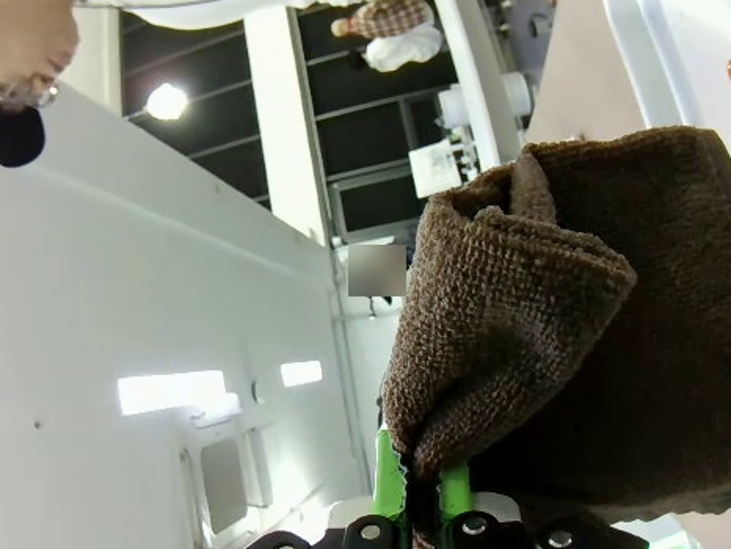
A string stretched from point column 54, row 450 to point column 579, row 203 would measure 2.29 m.
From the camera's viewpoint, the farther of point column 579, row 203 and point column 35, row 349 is point column 35, row 349.
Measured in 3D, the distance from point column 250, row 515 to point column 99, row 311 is 1.63 m.
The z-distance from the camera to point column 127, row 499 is 2.25 m.
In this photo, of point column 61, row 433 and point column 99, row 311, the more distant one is point column 99, row 311.
